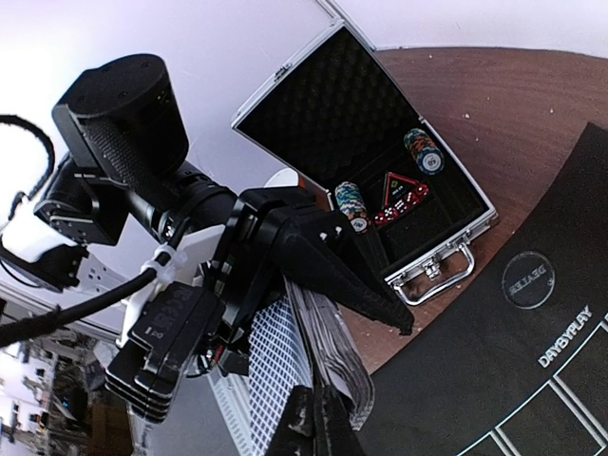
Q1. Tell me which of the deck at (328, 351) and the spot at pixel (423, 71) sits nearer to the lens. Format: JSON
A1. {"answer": "deck at (328, 351)"}

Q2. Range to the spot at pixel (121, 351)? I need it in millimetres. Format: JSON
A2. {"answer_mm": 88}

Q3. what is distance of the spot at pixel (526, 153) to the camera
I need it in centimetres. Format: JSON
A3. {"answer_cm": 34.9}

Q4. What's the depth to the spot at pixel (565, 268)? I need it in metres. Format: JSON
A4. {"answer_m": 0.259}

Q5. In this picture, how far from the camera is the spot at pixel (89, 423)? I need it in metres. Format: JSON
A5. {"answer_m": 2.233}

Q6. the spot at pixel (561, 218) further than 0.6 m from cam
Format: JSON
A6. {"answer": false}

